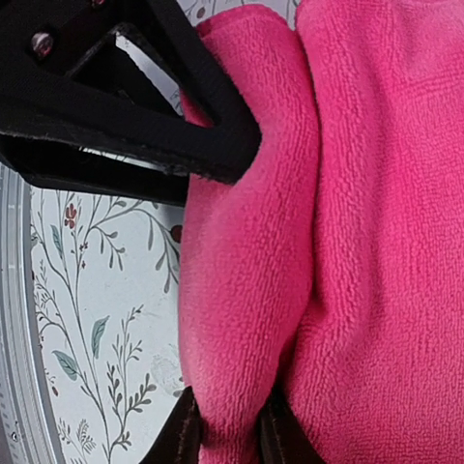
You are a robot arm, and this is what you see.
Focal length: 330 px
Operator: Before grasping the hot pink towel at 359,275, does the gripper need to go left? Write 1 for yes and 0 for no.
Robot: 0
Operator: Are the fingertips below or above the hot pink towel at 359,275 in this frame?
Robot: below
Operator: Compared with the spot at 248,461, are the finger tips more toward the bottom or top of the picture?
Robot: top
